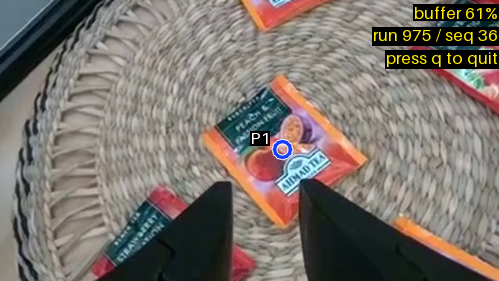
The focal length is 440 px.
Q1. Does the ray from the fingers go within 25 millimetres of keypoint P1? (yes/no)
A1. No

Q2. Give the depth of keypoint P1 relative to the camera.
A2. 258 millimetres

